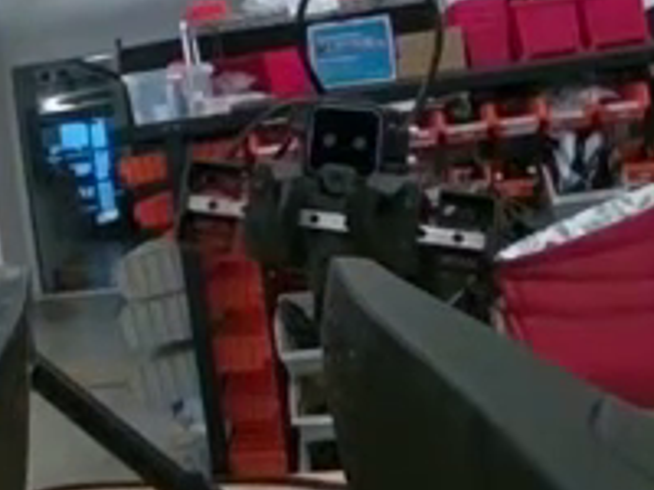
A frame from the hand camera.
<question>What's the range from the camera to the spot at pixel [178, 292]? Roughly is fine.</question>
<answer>273 centimetres</answer>
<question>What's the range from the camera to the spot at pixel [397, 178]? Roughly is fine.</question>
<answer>63 centimetres</answer>
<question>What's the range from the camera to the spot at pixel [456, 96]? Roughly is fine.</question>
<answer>233 centimetres</answer>
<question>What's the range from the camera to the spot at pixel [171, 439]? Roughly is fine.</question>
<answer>276 centimetres</answer>
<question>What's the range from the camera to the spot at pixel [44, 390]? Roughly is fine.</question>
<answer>77 centimetres</answer>
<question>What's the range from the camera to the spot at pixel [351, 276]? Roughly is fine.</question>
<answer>11 centimetres</answer>
